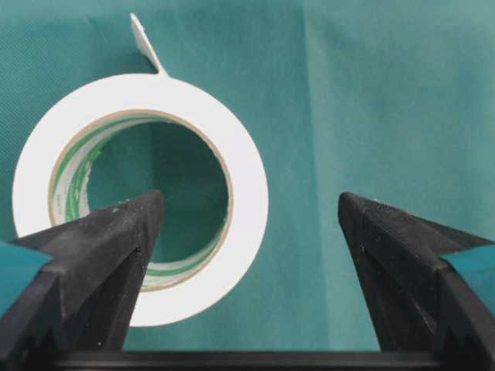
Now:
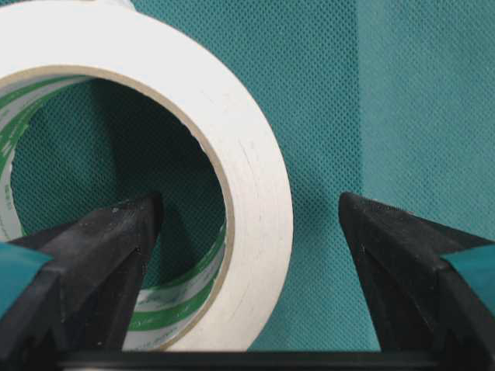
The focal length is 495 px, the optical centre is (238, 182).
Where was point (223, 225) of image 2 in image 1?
[225, 216]
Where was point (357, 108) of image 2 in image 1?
[311, 141]
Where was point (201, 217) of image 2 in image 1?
[211, 212]
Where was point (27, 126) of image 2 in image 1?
[99, 152]
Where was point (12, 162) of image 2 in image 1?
[88, 176]
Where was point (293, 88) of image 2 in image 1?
[269, 127]
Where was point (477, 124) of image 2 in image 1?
[390, 150]
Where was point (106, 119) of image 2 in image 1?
[150, 148]
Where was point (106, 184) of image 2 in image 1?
[149, 190]
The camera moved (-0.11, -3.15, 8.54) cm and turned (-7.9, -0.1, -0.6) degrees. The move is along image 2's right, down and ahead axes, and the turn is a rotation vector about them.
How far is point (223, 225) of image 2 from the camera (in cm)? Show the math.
In image 1: (225, 216)
Lens distortion: small
Corrected for the turn = (225, 216) rotated by (7.9, 0.1, 0.6) degrees = (226, 148)
Disparity in y = 148 − 225 = -77 px
Pixels from centre = 148 − 182 = -34 px
Depth = (focal length × move down − pixels from centre × move ahead) ÷ disparity = (495 × (-3.15) − (-34) × 8.54) ÷ (-77) = (-1559.25 − (-290.36)) ÷ (-77) = -1268.89 ÷ (-77) = 16.5 cm
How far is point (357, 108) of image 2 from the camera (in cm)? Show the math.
In image 1: (311, 141)
Lens distortion: small
Corrected for the turn = (311, 141) rotated by (7.9, 0.1, 0.6) degrees = (314, 72)
Disparity in x = 314 − 357 = -43 px
Pixels from centre = 314 − 238 = 76 px
Depth = (focal length × move right − pixels from centre × move ahead) ÷ disparity = (495 × (-0.11) − 76 × 8.54) ÷ (-43) = (-54.45 − 649.04) ÷ (-43) = -703.49 ÷ (-43) = 16.4 cm
